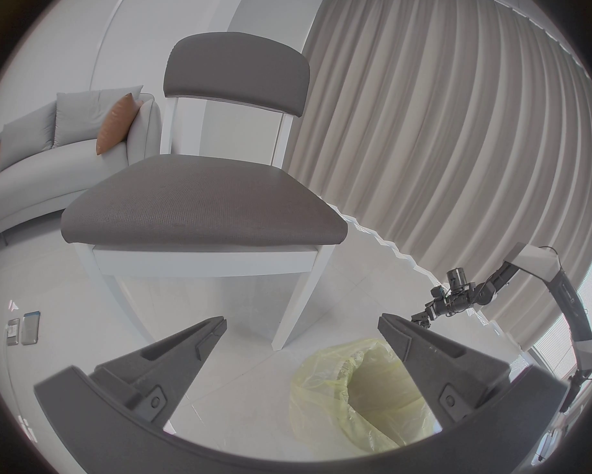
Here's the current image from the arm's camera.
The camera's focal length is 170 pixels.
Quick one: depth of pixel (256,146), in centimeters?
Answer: ~181.8 cm
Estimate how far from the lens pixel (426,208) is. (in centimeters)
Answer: ~102.2 cm
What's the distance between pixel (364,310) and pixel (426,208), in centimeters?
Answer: ~91.4 cm
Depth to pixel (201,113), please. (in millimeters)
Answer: ~742 mm
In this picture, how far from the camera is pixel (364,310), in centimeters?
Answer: ~66.8 cm
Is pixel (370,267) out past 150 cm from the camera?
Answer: No
